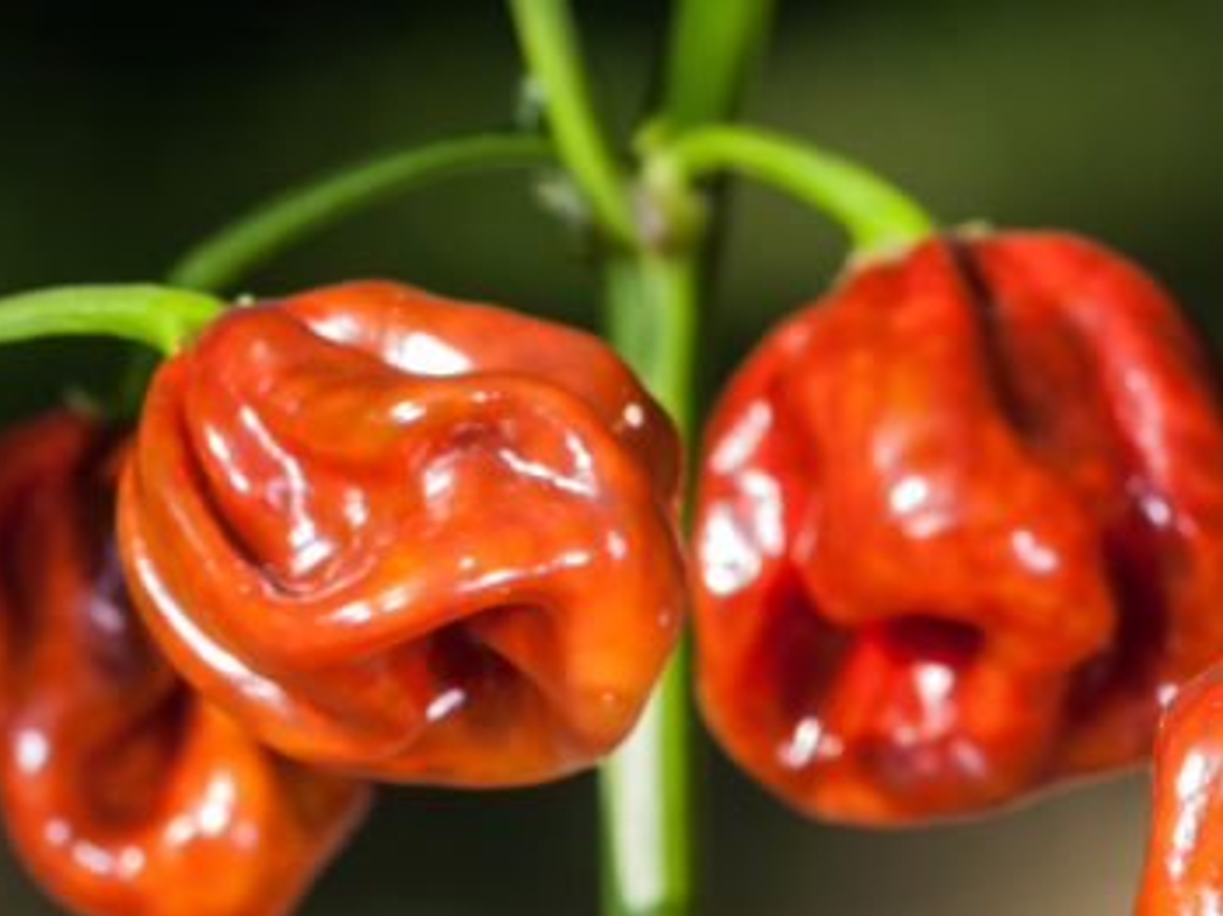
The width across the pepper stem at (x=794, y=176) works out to 0.004 m.
